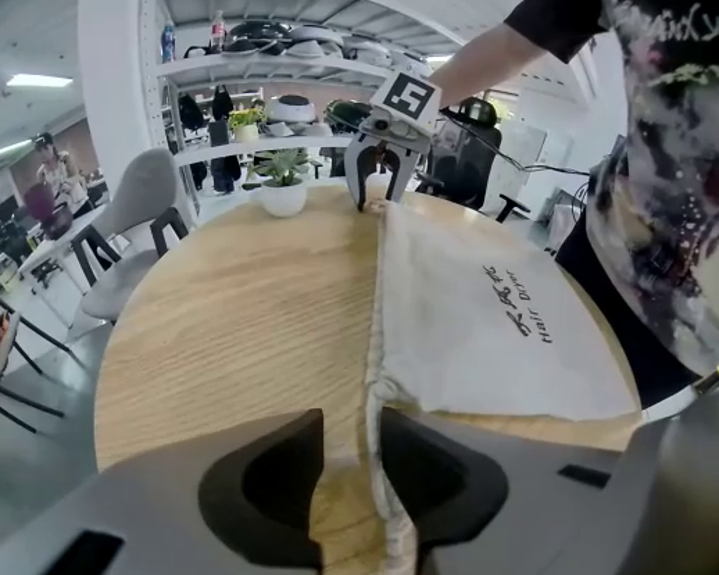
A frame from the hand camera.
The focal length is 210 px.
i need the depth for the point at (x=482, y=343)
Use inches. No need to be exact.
6 in

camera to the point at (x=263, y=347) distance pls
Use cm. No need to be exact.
13 cm

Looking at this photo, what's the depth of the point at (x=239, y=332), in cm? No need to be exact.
13 cm

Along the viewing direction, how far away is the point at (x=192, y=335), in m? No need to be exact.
0.12 m

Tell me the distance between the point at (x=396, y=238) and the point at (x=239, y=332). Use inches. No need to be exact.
7 in

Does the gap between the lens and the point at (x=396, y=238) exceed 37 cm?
No

